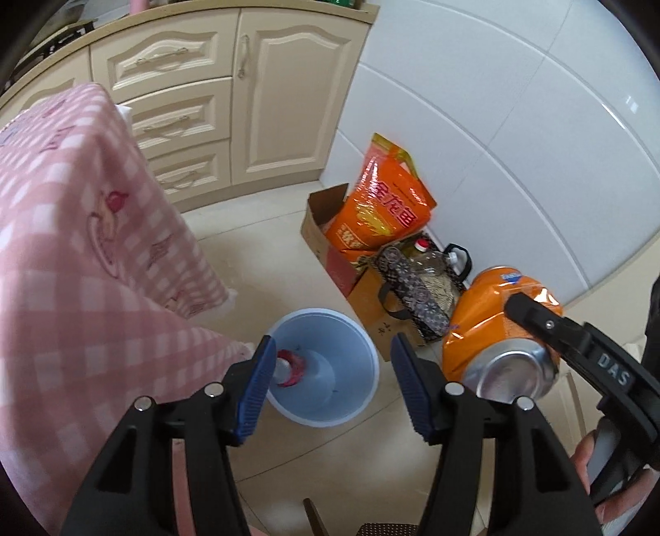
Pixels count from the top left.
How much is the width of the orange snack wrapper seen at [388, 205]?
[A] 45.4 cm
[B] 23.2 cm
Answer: B
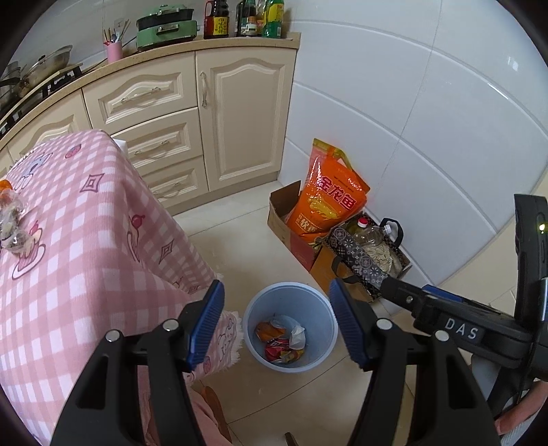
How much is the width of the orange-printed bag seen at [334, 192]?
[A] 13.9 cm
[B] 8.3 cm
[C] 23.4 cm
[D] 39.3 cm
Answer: C
